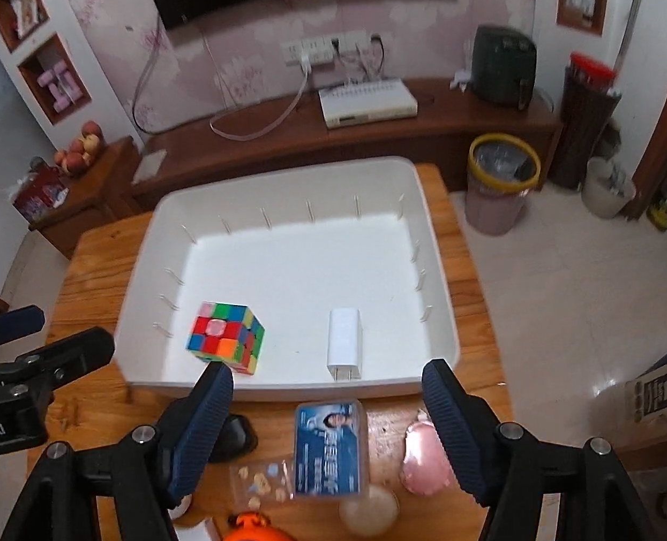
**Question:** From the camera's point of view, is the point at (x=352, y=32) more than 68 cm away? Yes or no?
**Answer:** yes

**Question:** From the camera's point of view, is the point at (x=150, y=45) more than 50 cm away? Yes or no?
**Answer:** yes

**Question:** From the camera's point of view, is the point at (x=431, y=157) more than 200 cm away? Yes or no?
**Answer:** no

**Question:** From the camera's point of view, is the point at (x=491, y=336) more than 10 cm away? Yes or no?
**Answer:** yes

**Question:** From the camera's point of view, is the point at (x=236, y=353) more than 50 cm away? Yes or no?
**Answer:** no

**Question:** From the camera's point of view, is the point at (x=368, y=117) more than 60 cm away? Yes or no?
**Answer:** yes

